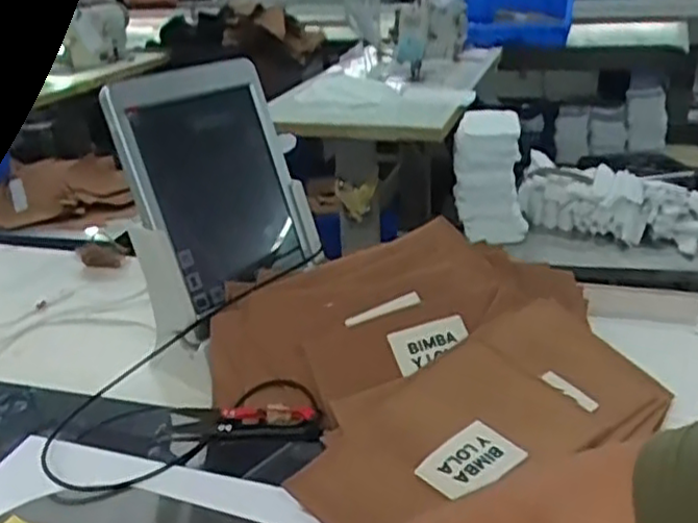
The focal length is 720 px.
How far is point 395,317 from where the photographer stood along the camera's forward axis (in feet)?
1.776

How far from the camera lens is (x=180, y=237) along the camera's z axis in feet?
1.874

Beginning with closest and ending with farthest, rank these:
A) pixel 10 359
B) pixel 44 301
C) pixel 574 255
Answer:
1. pixel 10 359
2. pixel 44 301
3. pixel 574 255

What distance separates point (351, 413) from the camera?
48.0cm

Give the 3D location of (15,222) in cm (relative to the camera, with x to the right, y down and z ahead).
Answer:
(-94.8, -11.1, 205.0)

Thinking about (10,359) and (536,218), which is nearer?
(10,359)

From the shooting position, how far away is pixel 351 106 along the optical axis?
2012 mm

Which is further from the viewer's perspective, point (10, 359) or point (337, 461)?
point (10, 359)

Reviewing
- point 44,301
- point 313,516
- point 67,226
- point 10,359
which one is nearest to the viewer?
point 313,516

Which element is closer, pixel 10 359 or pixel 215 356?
pixel 215 356

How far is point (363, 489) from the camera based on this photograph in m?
0.422

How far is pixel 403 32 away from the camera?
229.5 cm

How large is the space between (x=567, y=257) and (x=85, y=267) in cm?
116.2

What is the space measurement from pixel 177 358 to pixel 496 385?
11.00 inches

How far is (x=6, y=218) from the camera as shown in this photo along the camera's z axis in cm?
203.5

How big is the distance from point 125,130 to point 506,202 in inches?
51.77

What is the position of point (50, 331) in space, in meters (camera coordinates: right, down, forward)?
(-0.285, 0.067, 0.689)

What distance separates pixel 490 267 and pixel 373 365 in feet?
0.435

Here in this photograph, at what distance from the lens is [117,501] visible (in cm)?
44.5

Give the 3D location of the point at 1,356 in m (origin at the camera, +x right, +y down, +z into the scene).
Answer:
(-0.316, 0.087, 0.656)

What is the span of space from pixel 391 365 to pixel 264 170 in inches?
8.96

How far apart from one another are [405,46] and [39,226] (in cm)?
123.3

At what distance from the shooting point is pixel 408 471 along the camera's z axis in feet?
1.407
